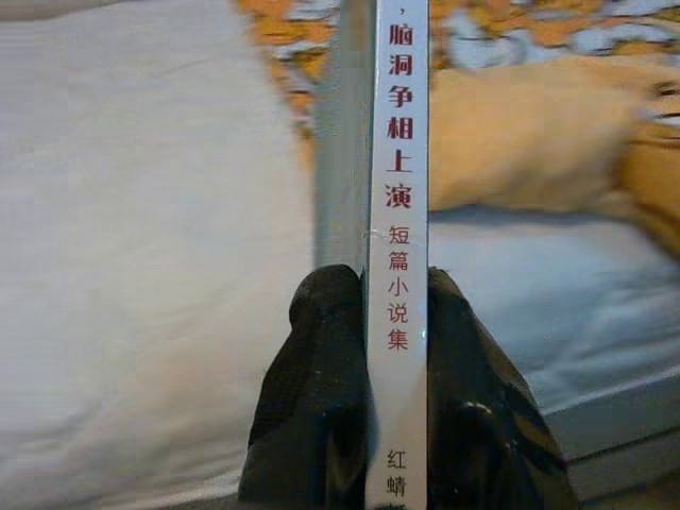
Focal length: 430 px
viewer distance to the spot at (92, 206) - 436 millimetres
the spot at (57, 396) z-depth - 306 millimetres
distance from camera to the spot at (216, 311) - 339 millimetres
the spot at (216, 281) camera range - 356 millimetres
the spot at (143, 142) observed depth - 522 millimetres
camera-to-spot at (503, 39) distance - 632 millimetres
